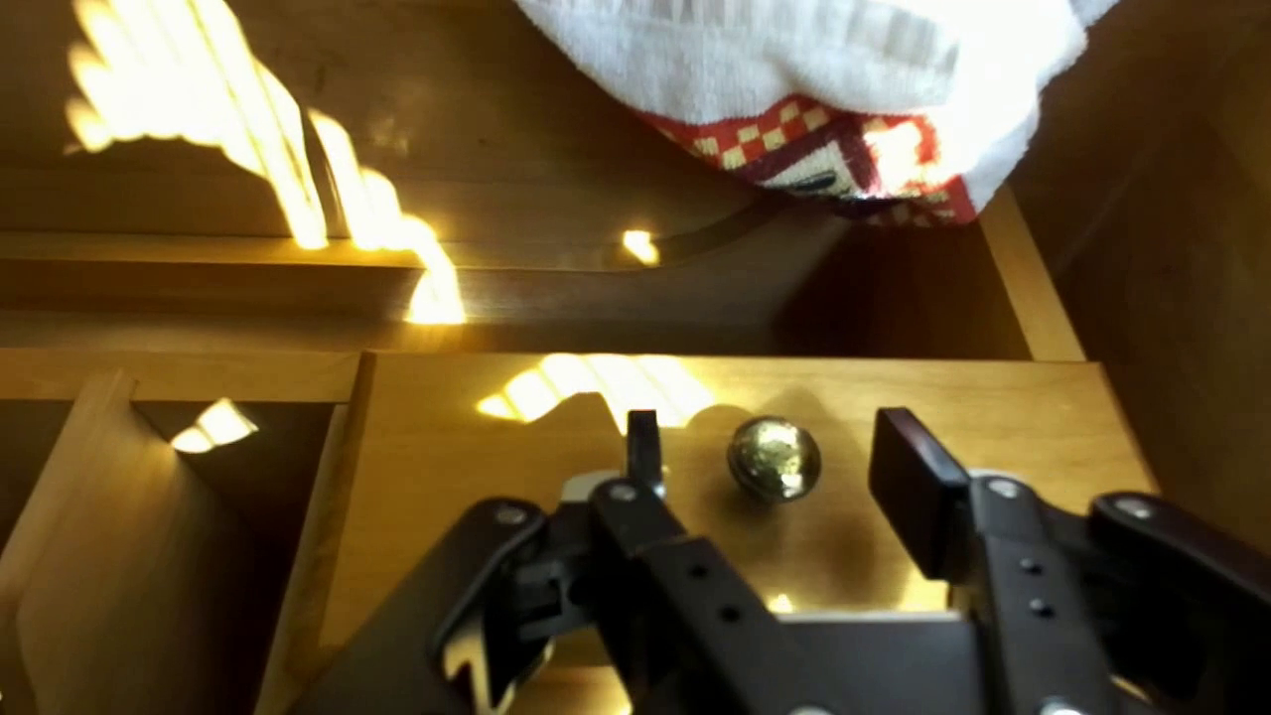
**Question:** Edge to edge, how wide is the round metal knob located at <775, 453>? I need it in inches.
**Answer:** around 0.9 inches

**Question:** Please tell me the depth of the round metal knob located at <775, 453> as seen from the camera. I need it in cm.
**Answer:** around 17.3 centimetres

